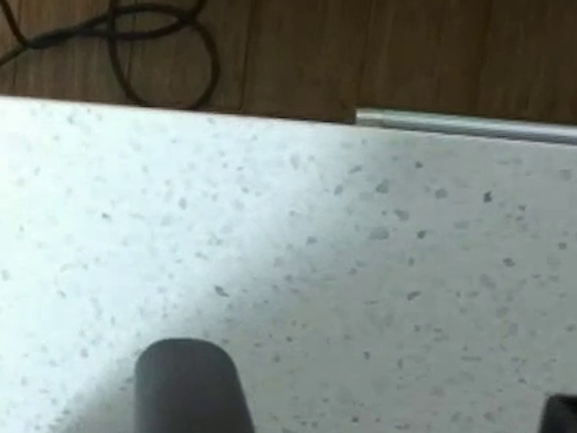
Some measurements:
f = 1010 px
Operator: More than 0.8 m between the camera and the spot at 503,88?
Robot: Yes
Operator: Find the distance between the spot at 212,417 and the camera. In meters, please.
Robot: The camera is separated from the spot at 212,417 by 0.21 m.
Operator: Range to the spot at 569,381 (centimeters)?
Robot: The spot at 569,381 lies at roughly 35 cm from the camera.
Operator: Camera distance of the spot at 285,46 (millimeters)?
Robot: The spot at 285,46 is at a depth of 1250 mm.
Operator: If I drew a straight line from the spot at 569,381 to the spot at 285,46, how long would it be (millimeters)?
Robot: From the spot at 569,381 to the spot at 285,46 it is 942 mm.
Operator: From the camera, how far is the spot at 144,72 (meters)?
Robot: Looking through the camera, the spot at 144,72 is about 1.23 m away.
